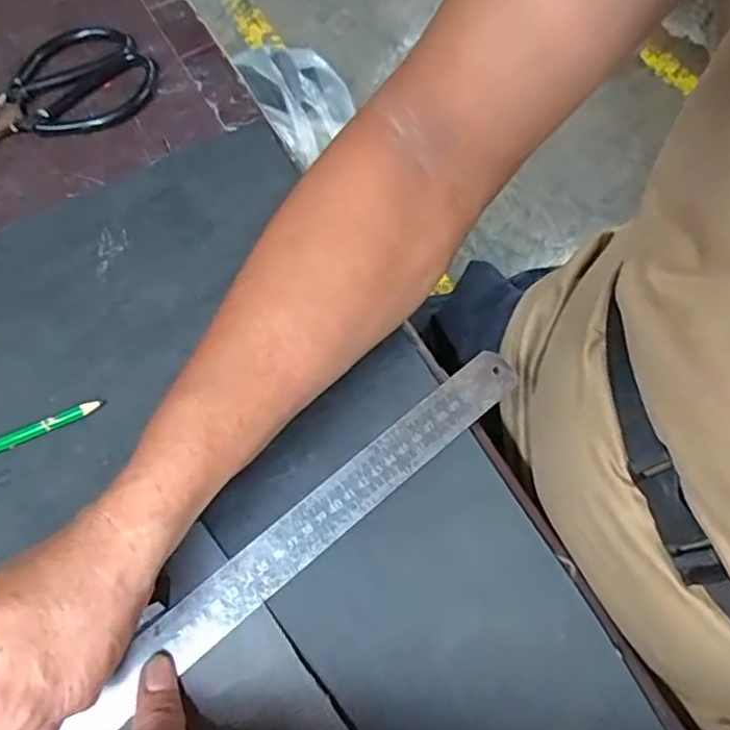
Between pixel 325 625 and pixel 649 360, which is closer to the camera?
pixel 649 360

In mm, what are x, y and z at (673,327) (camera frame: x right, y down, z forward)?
(135, -17, 288)

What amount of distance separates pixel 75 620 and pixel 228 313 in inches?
5.85

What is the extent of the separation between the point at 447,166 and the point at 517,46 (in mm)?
65

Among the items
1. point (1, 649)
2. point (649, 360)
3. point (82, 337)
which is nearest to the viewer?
point (1, 649)

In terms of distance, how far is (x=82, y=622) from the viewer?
0.828 ft

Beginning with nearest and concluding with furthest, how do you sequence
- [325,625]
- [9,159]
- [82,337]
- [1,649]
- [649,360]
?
[1,649]
[649,360]
[325,625]
[82,337]
[9,159]

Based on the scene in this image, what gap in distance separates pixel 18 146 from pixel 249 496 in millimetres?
332

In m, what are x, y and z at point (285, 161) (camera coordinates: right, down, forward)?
(-0.057, -0.145, 0.446)

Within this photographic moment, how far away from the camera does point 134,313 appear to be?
400 mm

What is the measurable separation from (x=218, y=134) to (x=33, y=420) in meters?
0.245

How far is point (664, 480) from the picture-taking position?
296 millimetres

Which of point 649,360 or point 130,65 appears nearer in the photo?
point 649,360

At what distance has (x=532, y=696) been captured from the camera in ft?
1.056

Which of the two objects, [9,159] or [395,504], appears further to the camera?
[9,159]

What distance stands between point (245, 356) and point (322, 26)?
1601mm

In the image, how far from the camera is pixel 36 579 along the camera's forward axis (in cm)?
25.3

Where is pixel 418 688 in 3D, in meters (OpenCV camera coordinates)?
(0.026, 0.159, 0.321)

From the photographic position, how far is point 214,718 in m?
0.310

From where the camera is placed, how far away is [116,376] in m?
0.385

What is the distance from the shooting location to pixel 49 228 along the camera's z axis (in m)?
0.428

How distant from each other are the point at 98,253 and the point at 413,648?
0.312m

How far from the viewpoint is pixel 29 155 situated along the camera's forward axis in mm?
460
